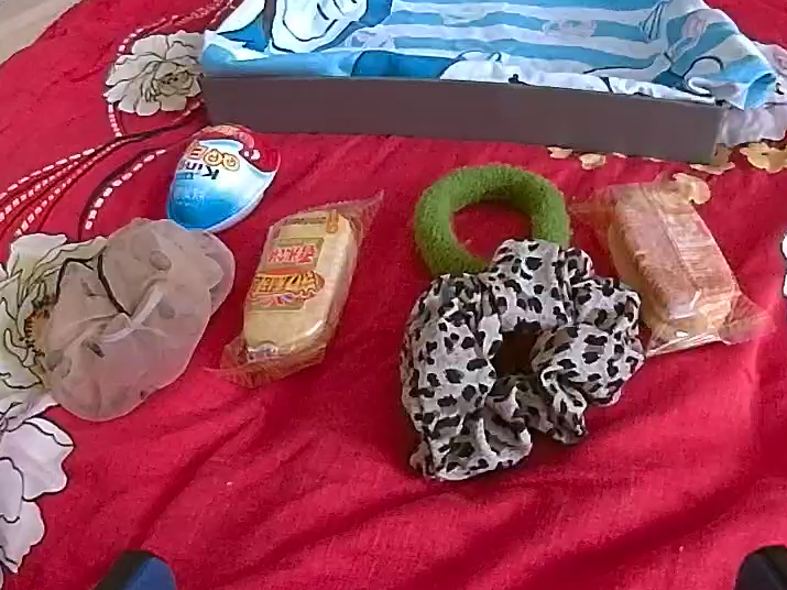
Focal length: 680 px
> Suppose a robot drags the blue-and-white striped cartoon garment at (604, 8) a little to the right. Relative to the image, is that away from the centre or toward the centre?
away from the centre
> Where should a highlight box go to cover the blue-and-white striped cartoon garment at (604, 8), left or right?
right
